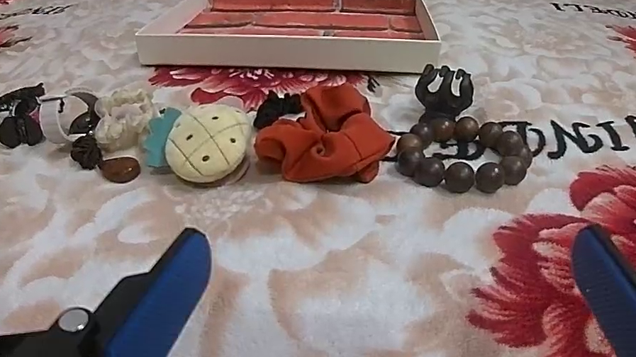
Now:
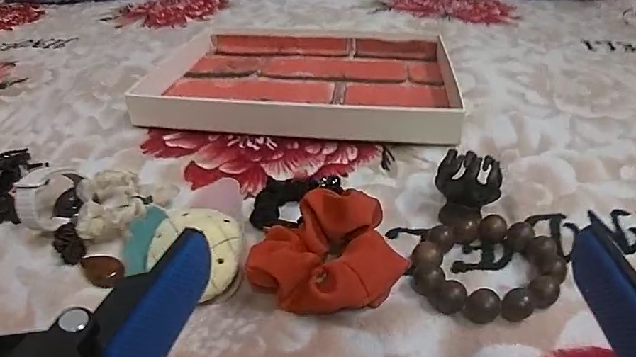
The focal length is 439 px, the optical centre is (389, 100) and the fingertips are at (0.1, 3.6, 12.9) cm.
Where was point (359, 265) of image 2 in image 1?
[354, 136]
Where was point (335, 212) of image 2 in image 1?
[332, 101]
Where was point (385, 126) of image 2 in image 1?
[370, 55]
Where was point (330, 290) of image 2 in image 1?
[329, 155]
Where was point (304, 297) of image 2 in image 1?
[306, 165]
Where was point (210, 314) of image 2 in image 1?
[221, 192]
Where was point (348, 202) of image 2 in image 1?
[343, 92]
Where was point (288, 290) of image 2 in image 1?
[293, 158]
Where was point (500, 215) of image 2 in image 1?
[473, 118]
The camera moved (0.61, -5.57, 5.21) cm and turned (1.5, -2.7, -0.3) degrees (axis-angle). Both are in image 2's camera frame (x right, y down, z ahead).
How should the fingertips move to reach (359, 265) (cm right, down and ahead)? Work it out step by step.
Same point in image 1: (354, 136)
Lens distortion: too large to triangulate
Depth: about 20.9 cm
Right of the camera: about -1.5 cm
Down from the camera: about 8.3 cm
From the fingertips = (right, down, depth) - fingertips = (-1.5, 8.3, 20.9) - (0.1, 3.6, 12.9) = (-1.6, 4.7, 8.0) cm
Between the fingers? no
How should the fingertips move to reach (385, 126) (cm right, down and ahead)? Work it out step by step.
Same point in image 1: (370, 55)
Lens distortion: small
Corrected for the turn = (370, 55) rotated by (-1.5, 2.7, 0.3) degrees = (391, 67)
Shift in y = 67 - 126 = -59 px
Pixels from centre = 67 - 100 = -33 px
Depth = (focal length * move down - pixels from centre * move ahead) / shift = (439 * (-5.57) - (-33) * 5.21) / (-59) = (-2445.23 - (-171.93)) / (-59) = -2273.3 / (-59) = 38.5 cm
Right of the camera = (x - centre x) * depth / focal length = (385 - 389) * 38.5 / 439 = -0.4 cm
Down from the camera = (y - centre y) * depth / focal length = (126 - 100) * 38.5 / 439 = 2.3 cm
From the fingertips = (right, down, depth) - fingertips = (-0.4, 2.3, 38.5) - (0.1, 3.6, 12.9) = (-0.5, -1.3, 25.6) cm
Between the fingers? no
